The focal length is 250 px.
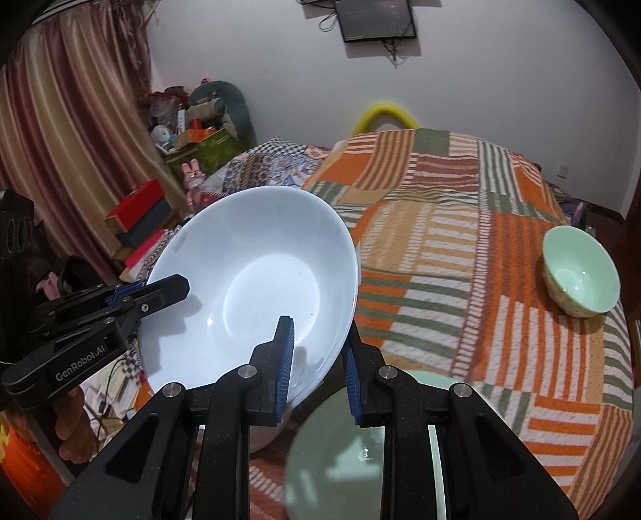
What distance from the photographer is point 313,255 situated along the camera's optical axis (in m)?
0.151

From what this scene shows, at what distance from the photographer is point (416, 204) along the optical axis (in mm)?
401

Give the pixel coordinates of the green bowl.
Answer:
(581, 270)

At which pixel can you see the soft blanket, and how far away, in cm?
[461, 240], 30.5 cm

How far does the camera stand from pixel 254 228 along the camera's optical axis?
16.9 centimetres

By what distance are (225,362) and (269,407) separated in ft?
0.300

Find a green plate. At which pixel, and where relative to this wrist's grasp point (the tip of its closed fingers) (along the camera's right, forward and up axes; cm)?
[341,448], offset (2.2, 3.7, -11.7)

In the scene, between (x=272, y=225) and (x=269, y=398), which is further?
(x=272, y=225)

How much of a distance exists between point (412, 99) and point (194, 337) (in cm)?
151.2

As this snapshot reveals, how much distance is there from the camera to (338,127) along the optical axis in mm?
1389

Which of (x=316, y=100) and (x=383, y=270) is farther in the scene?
(x=316, y=100)

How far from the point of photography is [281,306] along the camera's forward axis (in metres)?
0.153

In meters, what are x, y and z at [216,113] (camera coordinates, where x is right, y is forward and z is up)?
(-0.638, 1.318, 1.002)

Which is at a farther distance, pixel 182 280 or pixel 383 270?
pixel 383 270

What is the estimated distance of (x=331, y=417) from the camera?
184 mm

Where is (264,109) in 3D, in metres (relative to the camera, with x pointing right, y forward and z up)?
(-0.336, 1.423, 1.067)

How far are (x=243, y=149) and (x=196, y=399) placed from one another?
1.769 meters

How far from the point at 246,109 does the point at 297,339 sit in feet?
5.626

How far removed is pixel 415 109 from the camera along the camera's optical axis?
1.130 meters

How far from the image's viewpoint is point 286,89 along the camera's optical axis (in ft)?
4.185
